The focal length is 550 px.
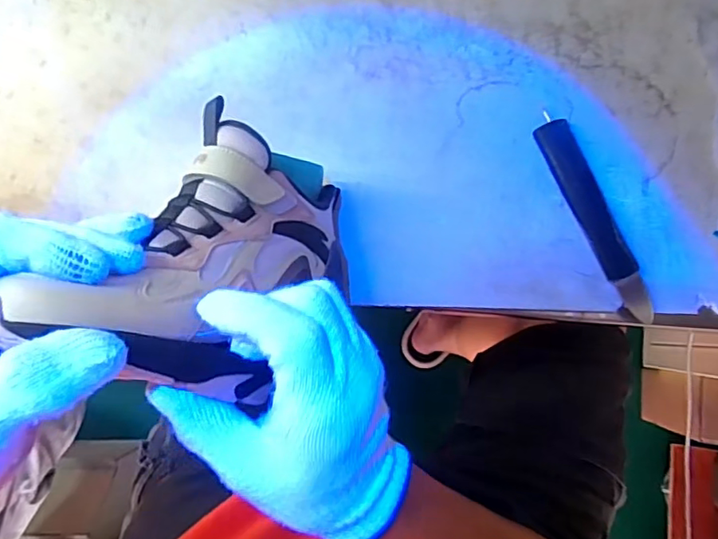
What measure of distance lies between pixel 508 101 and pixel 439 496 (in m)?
0.302

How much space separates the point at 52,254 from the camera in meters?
0.261

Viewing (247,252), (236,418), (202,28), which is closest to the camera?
(236,418)

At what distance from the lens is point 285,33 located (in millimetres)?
476

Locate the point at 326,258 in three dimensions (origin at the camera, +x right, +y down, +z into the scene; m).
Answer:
(-0.022, -0.008, 0.393)

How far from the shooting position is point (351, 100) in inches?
18.03

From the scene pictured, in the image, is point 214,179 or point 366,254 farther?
point 366,254

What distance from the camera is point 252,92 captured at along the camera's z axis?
476 millimetres

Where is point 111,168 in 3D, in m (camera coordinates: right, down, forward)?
(-0.209, -0.086, 0.495)

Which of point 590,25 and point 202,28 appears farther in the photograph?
point 202,28

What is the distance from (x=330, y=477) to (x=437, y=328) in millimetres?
763

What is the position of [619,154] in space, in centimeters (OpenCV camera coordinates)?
(20.5, -9.1, 41.6)

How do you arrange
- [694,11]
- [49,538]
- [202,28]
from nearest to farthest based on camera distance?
[694,11] < [202,28] < [49,538]

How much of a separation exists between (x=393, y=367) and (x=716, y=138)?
834 mm

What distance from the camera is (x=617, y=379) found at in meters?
0.575

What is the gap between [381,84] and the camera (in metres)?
0.456

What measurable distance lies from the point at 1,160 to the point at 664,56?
562 millimetres

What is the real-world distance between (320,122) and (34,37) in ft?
0.887

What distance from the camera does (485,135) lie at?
0.439 metres

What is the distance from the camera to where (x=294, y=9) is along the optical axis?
1.560 feet

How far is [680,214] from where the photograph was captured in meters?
0.403

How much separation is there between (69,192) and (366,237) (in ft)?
0.855

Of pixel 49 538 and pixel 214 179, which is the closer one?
pixel 214 179
